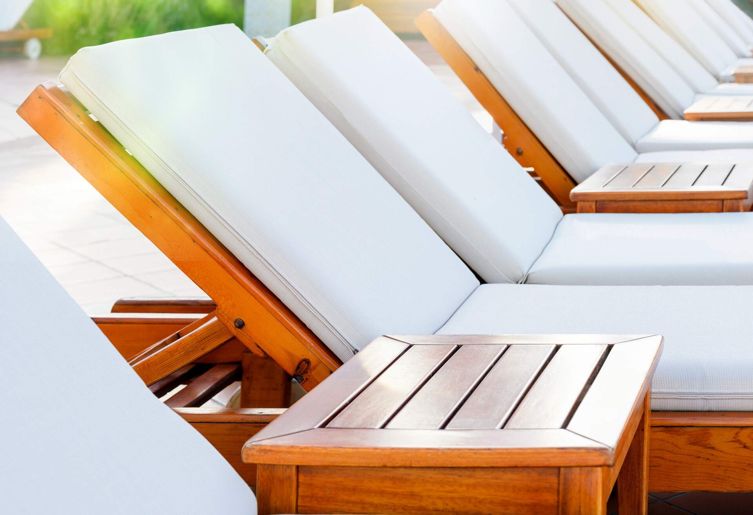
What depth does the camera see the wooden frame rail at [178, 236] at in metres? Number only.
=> 2.35
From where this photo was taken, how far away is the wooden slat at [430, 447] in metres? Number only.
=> 1.78
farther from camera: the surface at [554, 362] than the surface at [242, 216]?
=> No.
